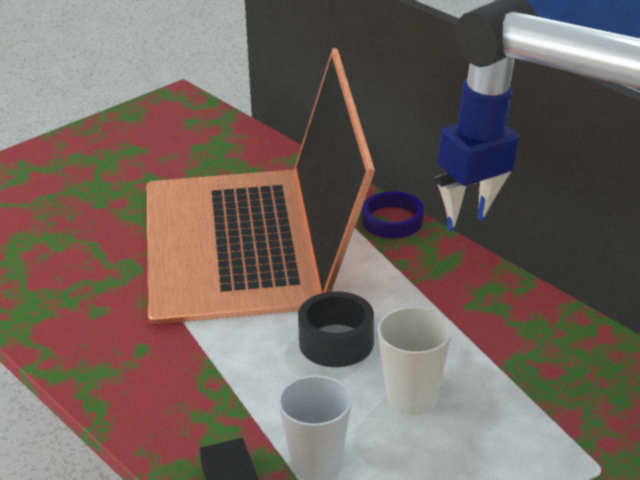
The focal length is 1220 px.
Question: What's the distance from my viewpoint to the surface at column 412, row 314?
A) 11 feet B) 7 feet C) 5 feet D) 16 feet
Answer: C

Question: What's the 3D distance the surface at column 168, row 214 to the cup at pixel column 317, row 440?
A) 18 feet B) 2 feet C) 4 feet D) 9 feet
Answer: B

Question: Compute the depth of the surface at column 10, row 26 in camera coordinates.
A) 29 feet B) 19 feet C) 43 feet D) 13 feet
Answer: D

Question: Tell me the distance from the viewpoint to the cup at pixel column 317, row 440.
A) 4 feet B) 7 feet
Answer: A

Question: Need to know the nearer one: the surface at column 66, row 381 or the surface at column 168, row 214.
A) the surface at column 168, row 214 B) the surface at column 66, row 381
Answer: B

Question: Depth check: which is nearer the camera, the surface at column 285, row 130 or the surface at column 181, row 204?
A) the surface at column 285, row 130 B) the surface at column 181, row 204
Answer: B

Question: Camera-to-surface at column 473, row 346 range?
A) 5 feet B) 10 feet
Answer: A

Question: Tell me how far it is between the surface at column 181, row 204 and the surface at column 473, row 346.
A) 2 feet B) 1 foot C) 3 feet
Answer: A

